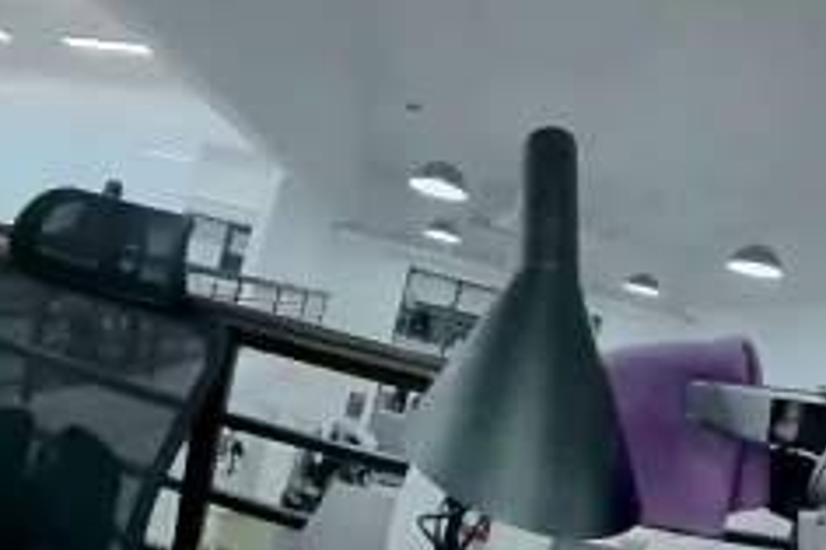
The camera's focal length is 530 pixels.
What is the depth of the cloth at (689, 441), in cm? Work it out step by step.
Real size ≈ 12.3 cm
Edges: (682, 340), (696, 533)
Size in the image = √((696 - 682)² + (533 - 340)²) = 194 px
Depth = focal length · real size / size in the image = 530 · 12.3 / 194 = 33.6 cm
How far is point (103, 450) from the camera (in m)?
0.751
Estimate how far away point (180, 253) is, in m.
0.809
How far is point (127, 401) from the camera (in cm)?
77.3
